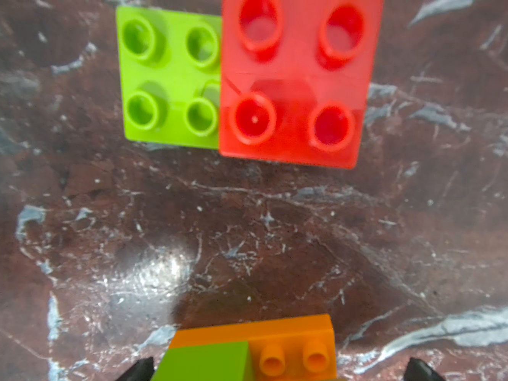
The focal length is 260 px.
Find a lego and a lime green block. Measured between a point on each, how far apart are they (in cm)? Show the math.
Lego: pixel (297, 46), depth ≈ 5.3 cm
Lime green block: pixel (168, 42), depth ≈ 6.9 cm
Difference in the image plane ≈ 3.5 cm
Depth difference = 6.9 − 5.3 = 1.6 cm
Total distance = √(difference in the image plane² + depth difference²) = √(3.5² + 1.6²) = 3.8 cm
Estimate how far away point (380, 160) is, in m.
0.09
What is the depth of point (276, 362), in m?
0.10
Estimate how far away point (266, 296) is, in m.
0.10
